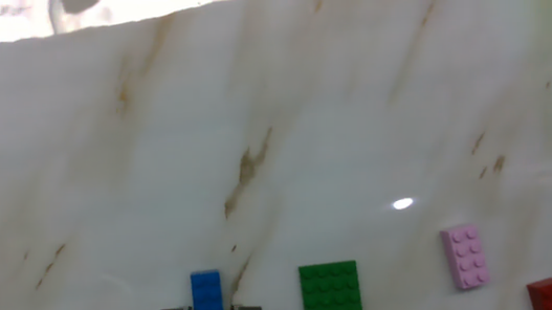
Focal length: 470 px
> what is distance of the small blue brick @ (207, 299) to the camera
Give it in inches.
10.0 inches
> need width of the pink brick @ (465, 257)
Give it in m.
0.018 metres
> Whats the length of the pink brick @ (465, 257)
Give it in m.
0.035 metres
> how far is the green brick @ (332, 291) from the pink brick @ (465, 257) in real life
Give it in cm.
7.5 centimetres
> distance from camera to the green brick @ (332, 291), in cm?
26.3 centimetres
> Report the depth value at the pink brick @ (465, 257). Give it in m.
0.260 metres
